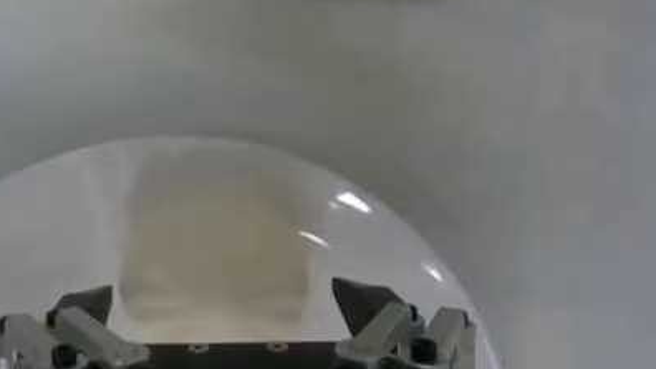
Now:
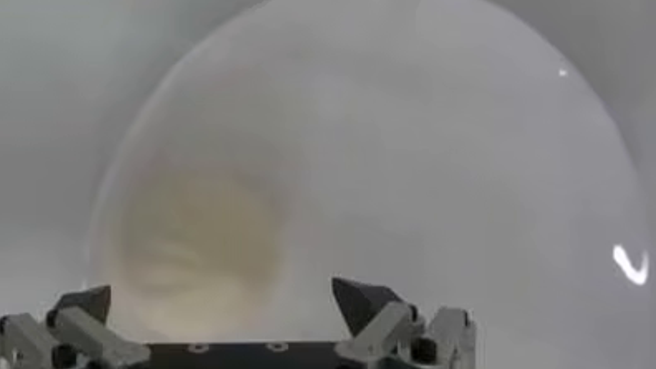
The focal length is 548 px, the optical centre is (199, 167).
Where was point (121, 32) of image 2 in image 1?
out of view
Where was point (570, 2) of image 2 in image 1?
[416, 122]
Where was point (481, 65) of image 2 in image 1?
[290, 219]
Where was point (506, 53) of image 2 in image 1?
[319, 204]
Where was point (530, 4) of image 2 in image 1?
[365, 129]
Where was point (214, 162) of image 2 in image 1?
out of view
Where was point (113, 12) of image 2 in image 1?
out of view
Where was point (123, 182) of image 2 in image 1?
out of view
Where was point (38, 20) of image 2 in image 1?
out of view
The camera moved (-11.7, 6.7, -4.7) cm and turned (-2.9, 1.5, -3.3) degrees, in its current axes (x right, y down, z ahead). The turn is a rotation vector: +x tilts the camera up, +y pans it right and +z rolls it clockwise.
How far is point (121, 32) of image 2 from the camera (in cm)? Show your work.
Match in image 1: out of view, so can't triangulate
Depth by eye ≈ 27.4 cm
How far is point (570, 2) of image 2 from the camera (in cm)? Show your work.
Match in image 1: (416, 122)
Lens distortion: small
With the camera's turn undone = (416, 122) rotated by (2.9, -1.5, 3.3) degrees = (404, 107)
Disparity in x = 404 − 570 = -166 px
Pixels from centre = 404 − 199 = 205 px
Depth = (focal length × move right − pixels from centre × move ahead) ÷ disparity = (548 × (-11.7) − 205 × (-4.7)) ÷ (-166) = (-6411.6 − (-963.5)) ÷ (-166) = -5448.1 ÷ (-166) = 32.8 cm
